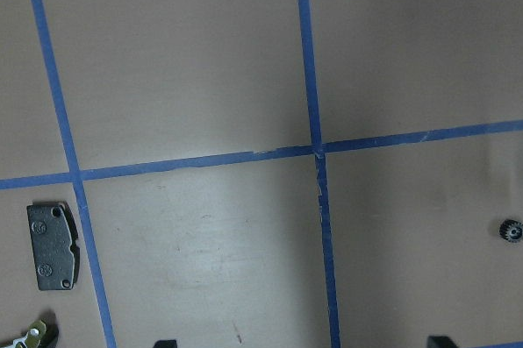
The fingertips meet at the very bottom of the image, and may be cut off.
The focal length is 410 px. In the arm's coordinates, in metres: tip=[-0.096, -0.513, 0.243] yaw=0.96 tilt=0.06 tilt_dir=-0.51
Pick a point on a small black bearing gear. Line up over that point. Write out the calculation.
Small black bearing gear: at (512, 230)
Spot straight below the gripper: (280, 214)
Gap right in the picture ≈ 0.233 m
Gap up in the picture ≈ -0.020 m
Picture right, in the arm's axes = (cos(yaw), sin(yaw)) = (cos(0.96), sin(0.96)) = (0.574, 0.819)
Picture up, in the arm's axes = (-sin(yaw), cos(yaw)) = (-0.819, 0.574)
Move = gap right × picture right + gap up × picture up = 0.233 × (0.574, 0.819) + (-0.020) × (-0.819, 0.574) = (0.150, 0.179) m
New position = tip + move = (-0.096, -0.513) + (0.150, 0.179) = (0.054, -0.334) m
Distance to move = √(0.150² + 0.179²) = 0.234 m
Lined up already (within 0.02 m)? 0.234 ≥ 0.02, so no
